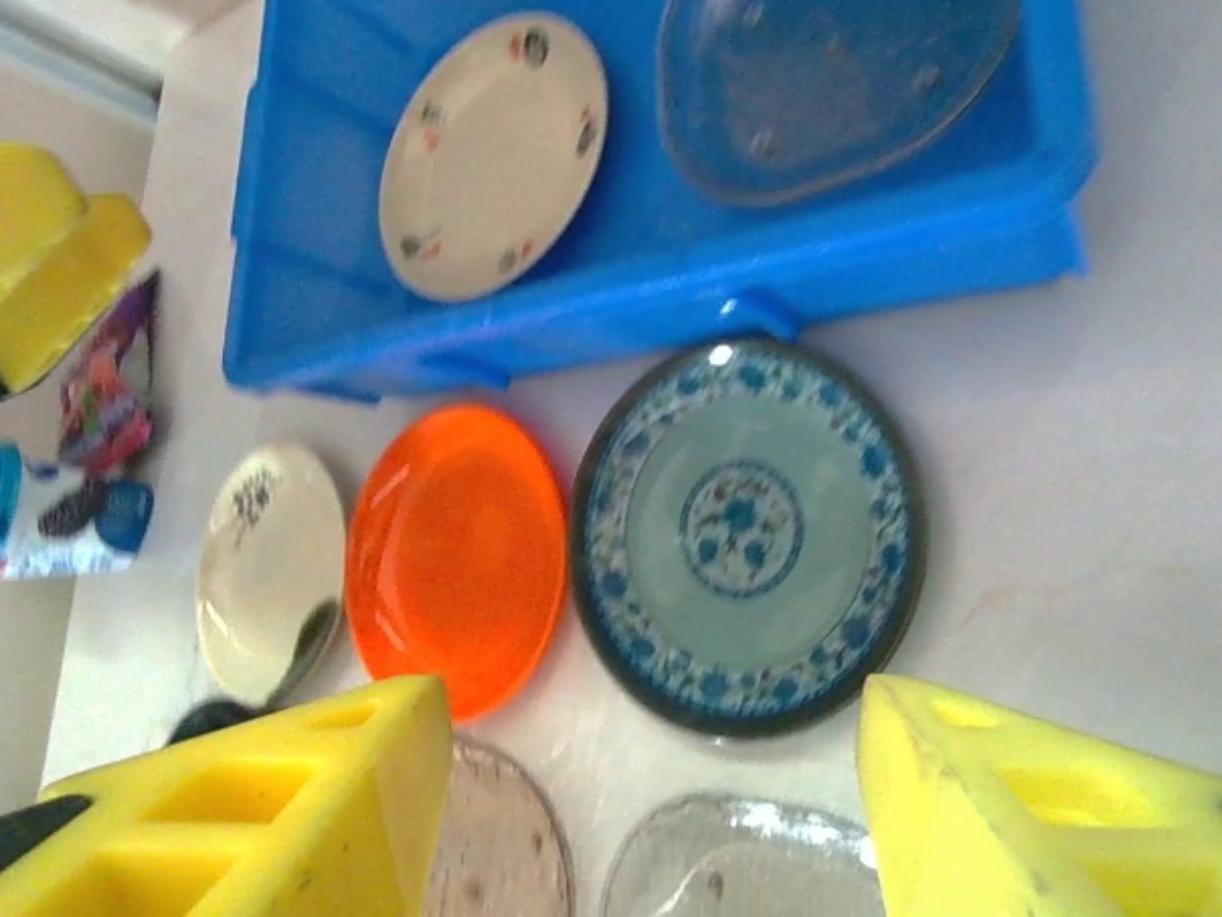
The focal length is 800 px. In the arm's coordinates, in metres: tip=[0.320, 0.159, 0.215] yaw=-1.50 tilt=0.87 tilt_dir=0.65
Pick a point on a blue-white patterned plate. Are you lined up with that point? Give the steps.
Blue-white patterned plate: at (745, 535)
Where the gripper would land if lowered straight down: (988, 651)
Error right in the image ≈ -0.084 m
Error up in the image ≈ 0.041 m
Image right, in the arm's axes = (cos(yaw), sin(yaw)) = (cos(-1.50), sin(-1.50)) = (0.071, -0.997)
Image up, in the arm's axes = (-sin(yaw), cos(yaw)) = (0.997, 0.071)
Move = error right × image right + error up × image up = -0.084 × (0.071, -0.997) + 0.041 × (0.997, 0.071) = (0.035, 0.087) m
Goal = tip + move = (0.320, 0.159) + (0.035, 0.087) = (0.355, 0.246) m
Distance to move = √(0.035² + 0.087²) = 0.094 m
Lined up (within 0.02 m)? 0.094 ≥ 0.02, so no
